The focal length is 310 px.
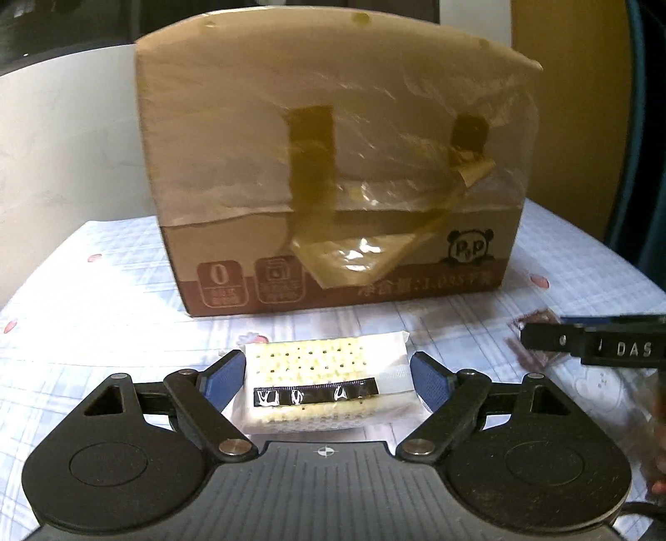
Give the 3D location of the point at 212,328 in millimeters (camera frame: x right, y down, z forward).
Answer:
(-95, 40, 234)

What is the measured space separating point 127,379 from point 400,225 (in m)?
0.185

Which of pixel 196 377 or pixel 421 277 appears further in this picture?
pixel 421 277

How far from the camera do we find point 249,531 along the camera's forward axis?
3.6cm

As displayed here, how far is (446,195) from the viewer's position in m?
0.202

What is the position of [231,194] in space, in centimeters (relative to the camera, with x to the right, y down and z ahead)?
(-6.6, -5.5, 19.2)

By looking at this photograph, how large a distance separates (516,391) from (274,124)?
182 mm

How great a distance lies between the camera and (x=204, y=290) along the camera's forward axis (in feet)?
0.756

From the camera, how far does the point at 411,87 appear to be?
15.9 cm

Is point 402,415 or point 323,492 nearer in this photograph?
point 323,492

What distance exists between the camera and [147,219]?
1.480 feet

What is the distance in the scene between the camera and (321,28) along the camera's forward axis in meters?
0.134

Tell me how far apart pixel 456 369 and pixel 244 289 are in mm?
168

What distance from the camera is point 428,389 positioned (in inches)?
4.46

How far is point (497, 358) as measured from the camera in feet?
0.652

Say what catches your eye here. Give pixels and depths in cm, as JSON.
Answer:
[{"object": "cardboard box", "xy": [333, 196], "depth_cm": 19.6}, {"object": "pale cracker packet", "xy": [323, 385], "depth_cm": 13.2}]

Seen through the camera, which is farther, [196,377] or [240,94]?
[240,94]

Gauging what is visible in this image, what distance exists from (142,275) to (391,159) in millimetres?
287
